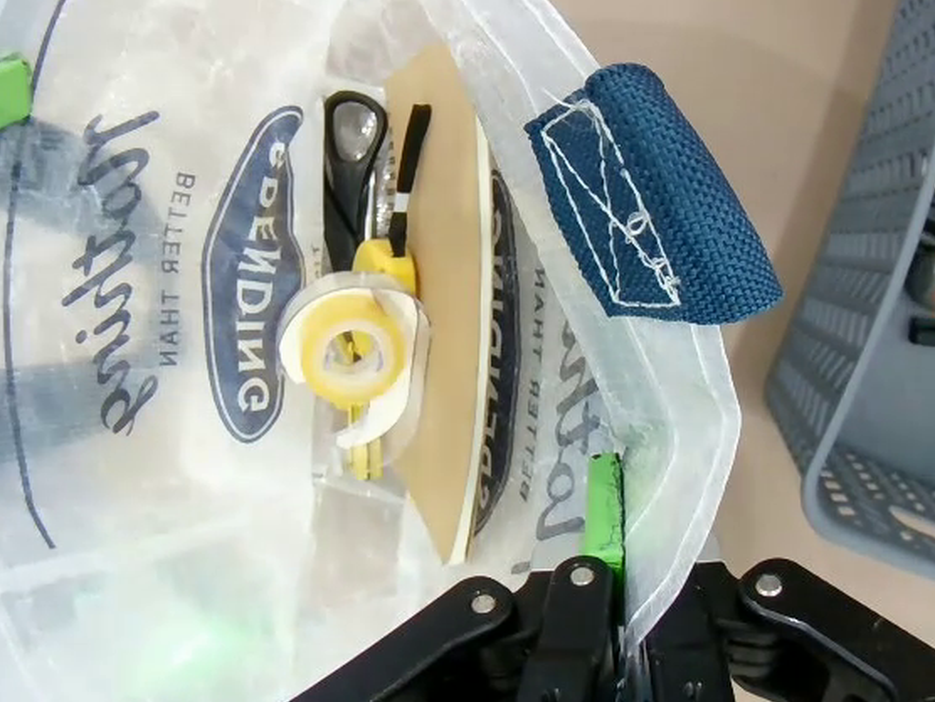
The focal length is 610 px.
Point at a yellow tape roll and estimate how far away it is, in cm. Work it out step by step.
Position in the image: (343, 382)
Edges: (311, 313), (386, 388)
Size in the image = sqrt((386 - 311)^2 + (388 - 313)^2) = 106 px
Physical size ≈ 3.7 cm
Depth = focal length * physical size / size in the image = 610 * 3.7 / 106 = 21.3 cm
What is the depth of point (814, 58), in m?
0.29
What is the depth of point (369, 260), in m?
0.21
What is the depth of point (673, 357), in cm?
11.3
